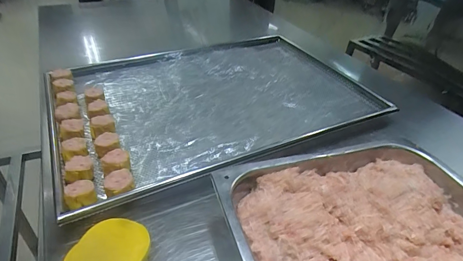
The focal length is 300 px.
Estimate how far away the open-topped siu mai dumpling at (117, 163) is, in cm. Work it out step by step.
Endpoints: (100, 164), (129, 157)
Physical span ≈ 4.5 cm
Span in the image = √((129 − 100)² + (164 − 157)²) = 30 px
Depth = focal length × physical span / span in the image = 300 × 4.5 / 30 = 45.0 cm
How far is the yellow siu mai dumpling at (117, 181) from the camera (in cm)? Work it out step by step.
Endpoints: (103, 187), (133, 176)
Physical span ≈ 4.3 cm
Span in the image = √((133 − 103)² + (187 − 176)²) = 32 px
Depth = focal length × physical span / span in the image = 300 × 4.3 / 32 = 40.3 cm
